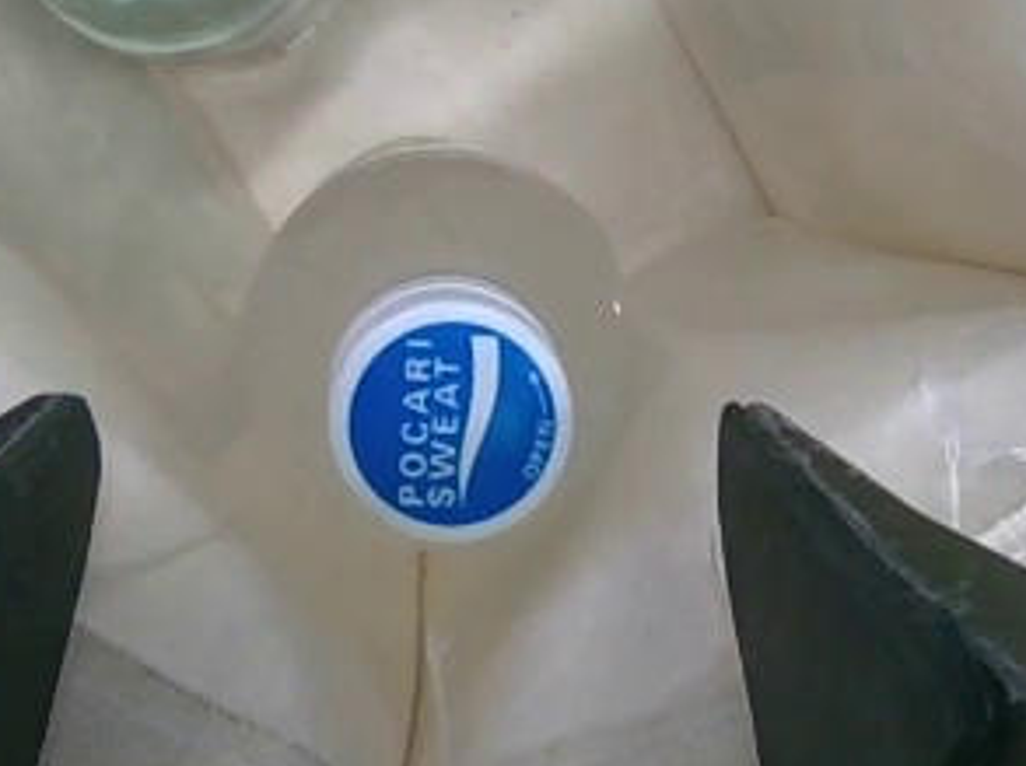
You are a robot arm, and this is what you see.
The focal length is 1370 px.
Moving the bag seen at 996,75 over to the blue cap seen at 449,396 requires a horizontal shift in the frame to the left.
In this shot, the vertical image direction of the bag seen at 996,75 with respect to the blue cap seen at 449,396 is up.
